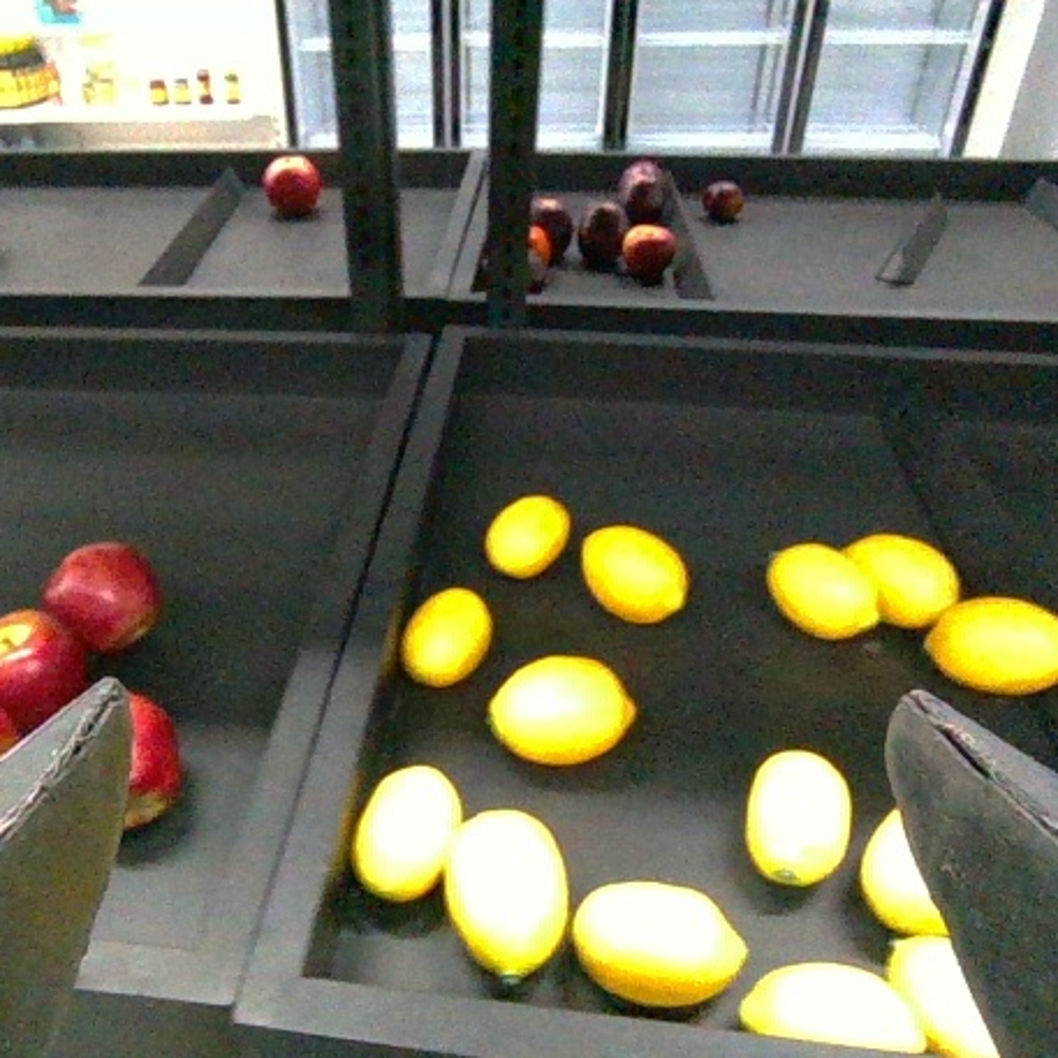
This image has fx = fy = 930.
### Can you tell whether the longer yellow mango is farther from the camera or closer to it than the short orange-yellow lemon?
closer

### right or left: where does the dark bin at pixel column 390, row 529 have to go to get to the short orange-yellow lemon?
right

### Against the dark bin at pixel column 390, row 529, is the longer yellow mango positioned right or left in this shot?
right

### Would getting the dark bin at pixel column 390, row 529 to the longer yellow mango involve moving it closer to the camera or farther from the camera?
closer

